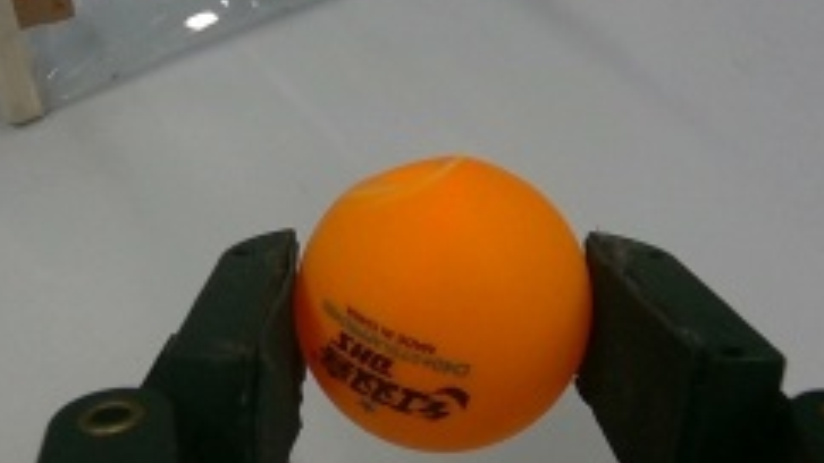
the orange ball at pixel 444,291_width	0.033 meters
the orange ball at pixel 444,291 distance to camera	0.072 meters
